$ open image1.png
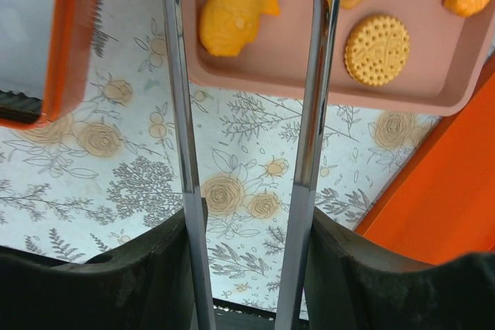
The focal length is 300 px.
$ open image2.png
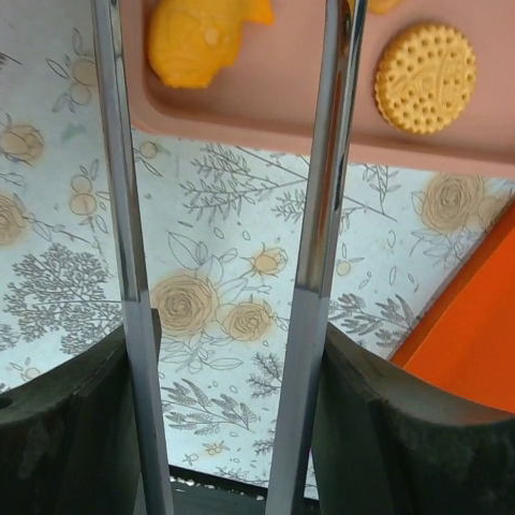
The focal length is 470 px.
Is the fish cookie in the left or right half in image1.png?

right

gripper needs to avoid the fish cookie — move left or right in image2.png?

left

